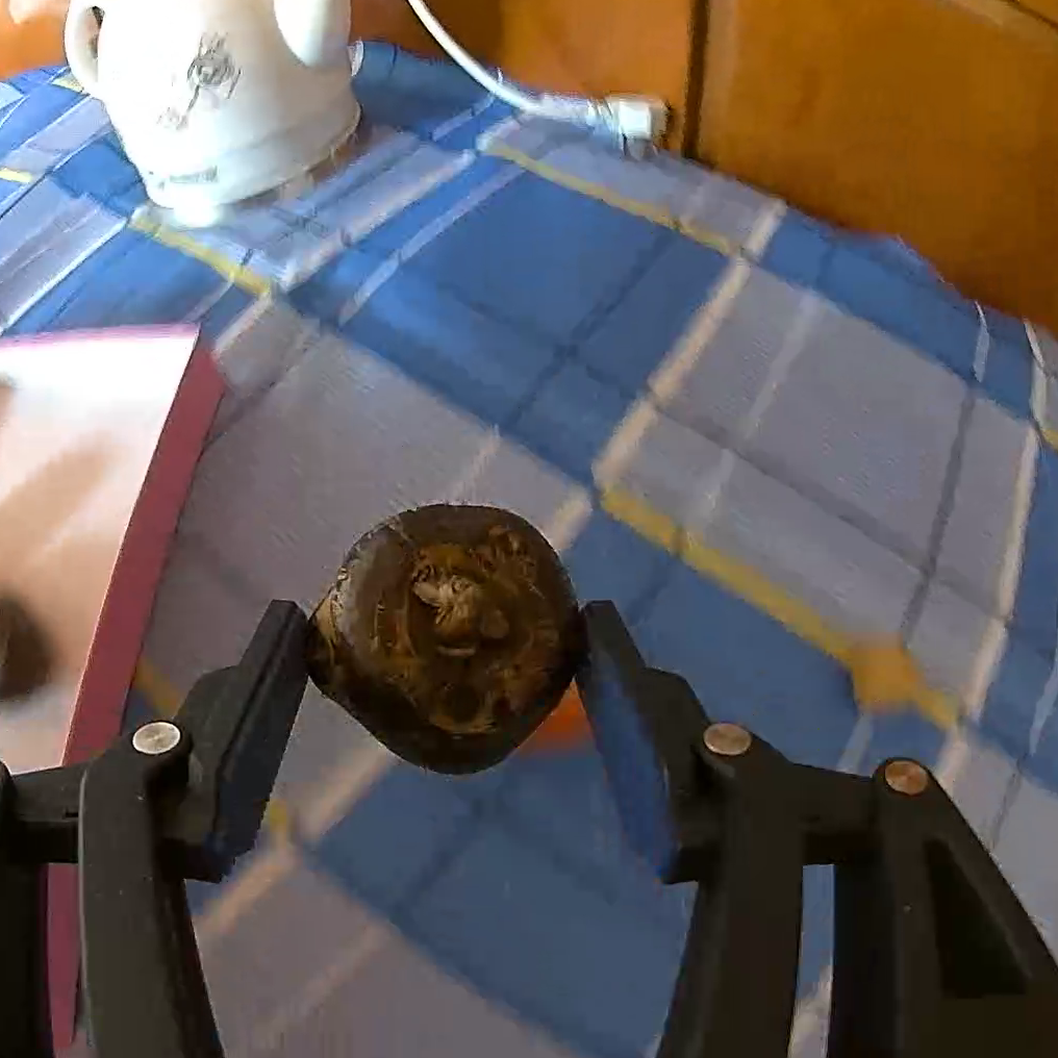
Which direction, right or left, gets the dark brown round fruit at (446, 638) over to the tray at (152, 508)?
Left
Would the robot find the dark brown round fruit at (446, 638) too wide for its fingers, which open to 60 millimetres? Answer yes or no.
No
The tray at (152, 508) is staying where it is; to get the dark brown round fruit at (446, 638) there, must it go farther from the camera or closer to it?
Farther
